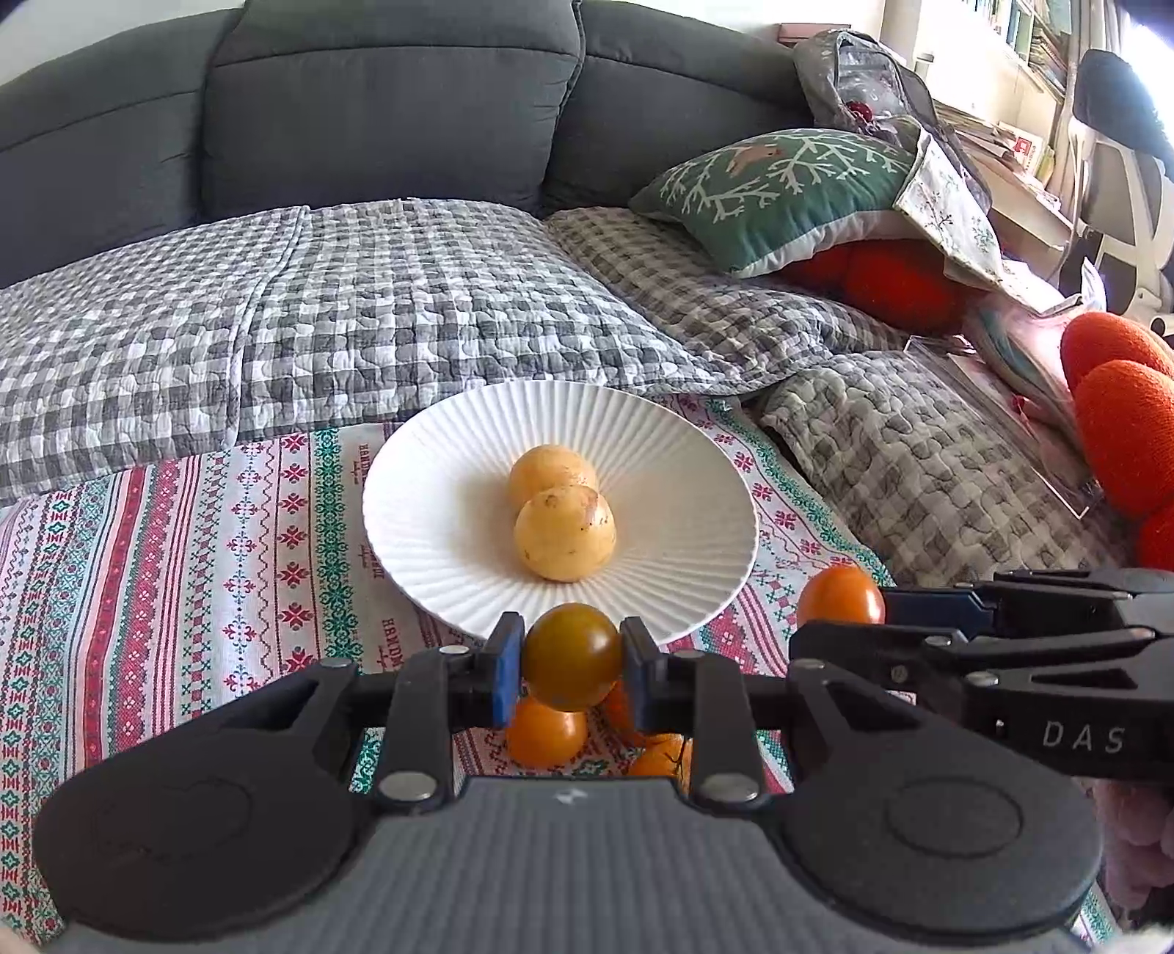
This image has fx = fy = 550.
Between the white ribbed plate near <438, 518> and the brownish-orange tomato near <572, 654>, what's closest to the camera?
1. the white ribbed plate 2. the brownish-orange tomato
2
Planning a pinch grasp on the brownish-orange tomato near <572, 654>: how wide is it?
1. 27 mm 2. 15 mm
1
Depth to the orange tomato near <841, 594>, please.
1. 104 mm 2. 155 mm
2
